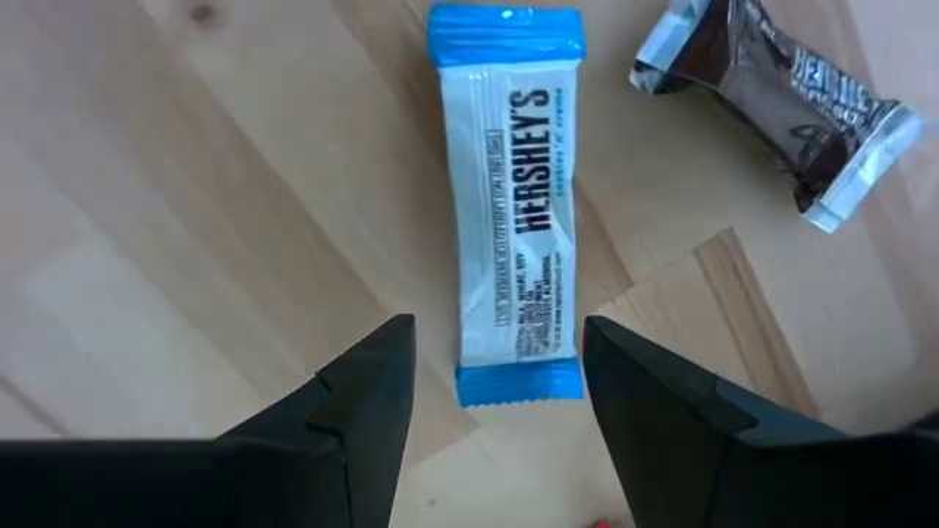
Q: If the brown sweet @ column 776, row 101 tows the blue-and-white wrapped candy bar @ column 512, row 220 behind it, which way is the pair heading in the image, left or right?
A: Right.
Q: In a horizontally flipped copy of this photo, is the brown sweet @ column 776, row 101 to the right or left of the blue-and-white wrapped candy bar @ column 512, row 220?
A: Left.
